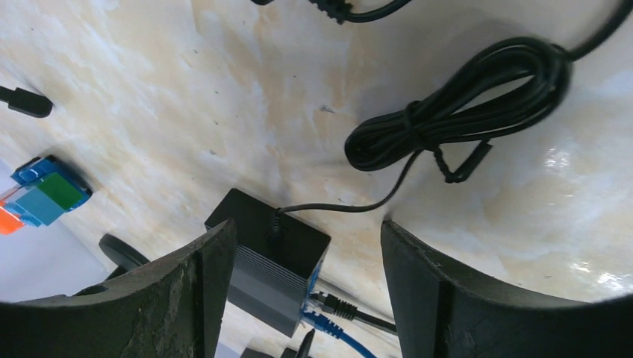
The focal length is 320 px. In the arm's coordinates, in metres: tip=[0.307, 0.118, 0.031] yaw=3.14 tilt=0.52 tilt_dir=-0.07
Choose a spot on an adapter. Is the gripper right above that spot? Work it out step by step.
Adapter: pixel (278, 259)
Going straight down, the gripper lands at: (325, 201)
Offset right in the image ≈ -0.015 m
Offset up in the image ≈ -0.032 m
Image right, in the arm's axes = (cos(yaw), sin(yaw)) = (cos(3.14), sin(3.14)) = (-1.000, 0.002)
Image up, in the arm's axes = (-sin(yaw), cos(yaw)) = (-0.002, -1.000)
Move = offset right × image right + offset up × image up = -0.015 × (-1.000, 0.002) + (-0.032) × (-0.002, -1.000) = (0.015, 0.032) m
New position = tip + move = (0.307, 0.118) + (0.015, 0.032) = (0.322, 0.150) m
Length of the move = √(0.015² + 0.032²) = 0.035 m
Lined up (within 0.02 m)? 0.035 ≥ 0.02, so no
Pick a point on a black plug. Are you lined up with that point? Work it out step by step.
Black plug: pixel (27, 102)
Going straight down, the gripper lands at: (325, 201)
Offset right in the image ≈ -0.223 m
Offset up in the image ≈ -0.005 m (as if seen from straight overhead; perspective puts the point's pixel above the landing spot)
Image right, in the arm's axes = (cos(yaw), sin(yaw)) = (cos(3.14), sin(3.14)) = (-1.000, 0.002)
Image up, in the arm's axes = (-sin(yaw), cos(yaw)) = (-0.002, -1.000)
Move = offset right × image right + offset up × image up = -0.223 × (-1.000, 0.002) + (-0.005) × (-0.002, -1.000) = (0.223, 0.005) m
New position = tip + move = (0.307, 0.118) + (0.223, 0.005) = (0.530, 0.123) m
Length of the move = √(0.223² + 0.005²) = 0.223 m
Lined up (within 0.02 m)? 0.223 ≥ 0.02, so no
